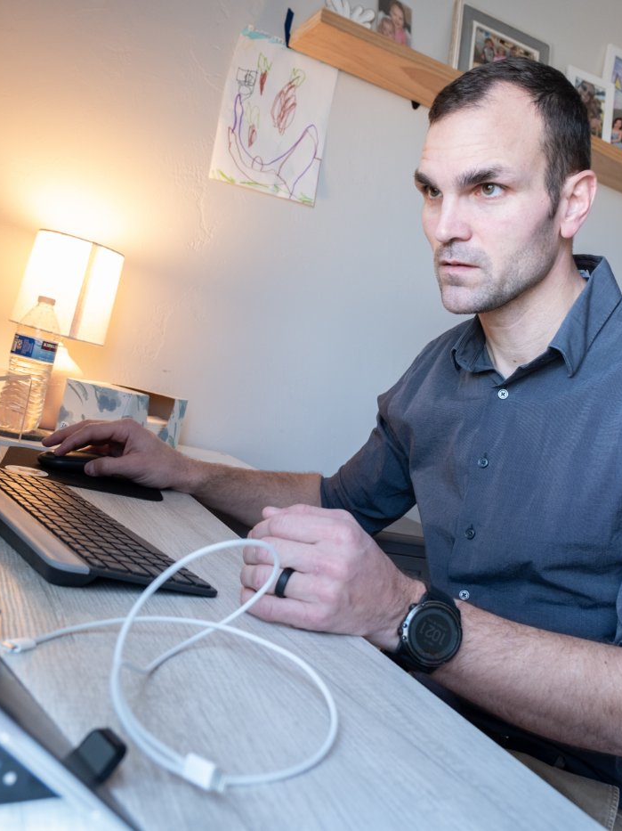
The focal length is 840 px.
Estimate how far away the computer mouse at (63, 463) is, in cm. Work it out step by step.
Edge pixels: (36, 459), (96, 459)
Actual size ≈ 8.0 cm
Size in the image = 96 - 36 = 60 px
Distance from the camera = focal length · actual size / size in the image = 840 · 8.0 / 60 = 112.0 cm
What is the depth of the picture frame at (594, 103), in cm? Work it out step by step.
Edge pixels: (574, 67), (607, 141)
Actual size ≈ 22.9 cm
Size in the image = √((607 - 574)² + (141 - 67)²) = 81 px
Distance from the camera = focal length · actual size / size in the image = 840 · 22.9 / 81 = 237.5 cm
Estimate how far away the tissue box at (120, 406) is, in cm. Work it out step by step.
Edge pixels: (60, 402), (184, 420)
Actual size ≈ 24.0 cm
Size in the image = √((184 - 60)² + (420 - 402)²) = 125 px
Distance from the camera = focal length · actual size / size in the image = 840 · 24.0 / 125 = 161.3 cm
